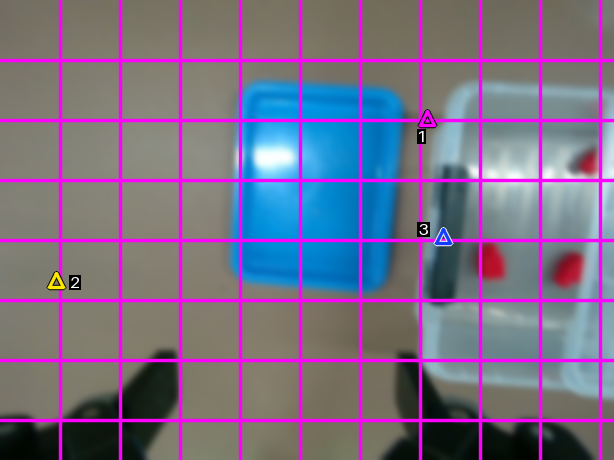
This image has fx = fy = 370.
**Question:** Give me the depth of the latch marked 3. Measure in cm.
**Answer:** around 46.4 cm

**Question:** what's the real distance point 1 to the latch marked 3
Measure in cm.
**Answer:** around 24.4 cm

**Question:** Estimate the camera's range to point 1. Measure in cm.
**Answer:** around 61.0 cm

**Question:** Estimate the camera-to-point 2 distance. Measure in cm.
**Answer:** around 68.0 cm

